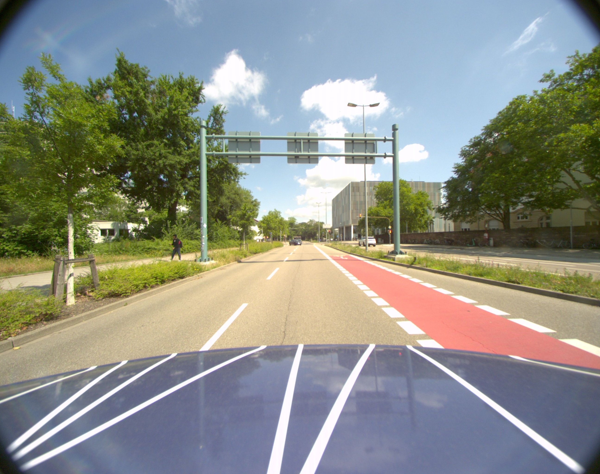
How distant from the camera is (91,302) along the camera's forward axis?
16.8 ft

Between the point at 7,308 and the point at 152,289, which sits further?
the point at 152,289

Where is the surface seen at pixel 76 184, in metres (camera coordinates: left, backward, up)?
(5.27, -5.02, 1.23)

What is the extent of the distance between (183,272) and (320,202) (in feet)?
230

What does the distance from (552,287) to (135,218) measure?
62.3 m

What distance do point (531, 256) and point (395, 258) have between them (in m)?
15.2

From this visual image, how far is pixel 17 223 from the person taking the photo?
11051 millimetres

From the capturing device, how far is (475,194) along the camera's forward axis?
2538 centimetres

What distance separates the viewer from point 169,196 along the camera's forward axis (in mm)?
22926

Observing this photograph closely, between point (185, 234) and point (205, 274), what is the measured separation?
13814 mm

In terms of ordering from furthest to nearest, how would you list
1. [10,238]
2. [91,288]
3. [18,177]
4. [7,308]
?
1. [10,238]
2. [91,288]
3. [18,177]
4. [7,308]

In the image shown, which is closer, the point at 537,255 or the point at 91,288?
the point at 91,288

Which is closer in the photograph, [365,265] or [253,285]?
[253,285]

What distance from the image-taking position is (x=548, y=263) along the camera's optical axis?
12.9 meters

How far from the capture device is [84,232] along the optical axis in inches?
526

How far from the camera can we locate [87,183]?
514cm

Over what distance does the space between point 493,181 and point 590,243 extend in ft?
31.7

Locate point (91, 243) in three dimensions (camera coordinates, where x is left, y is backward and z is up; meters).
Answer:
(13.94, -14.18, -0.42)

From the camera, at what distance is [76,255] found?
12350mm

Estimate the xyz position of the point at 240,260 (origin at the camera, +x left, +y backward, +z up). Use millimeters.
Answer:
(4152, -14765, -1665)

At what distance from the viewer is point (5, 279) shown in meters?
7.99

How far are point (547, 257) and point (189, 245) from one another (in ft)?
99.5

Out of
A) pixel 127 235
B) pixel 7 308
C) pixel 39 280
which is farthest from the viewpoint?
pixel 127 235
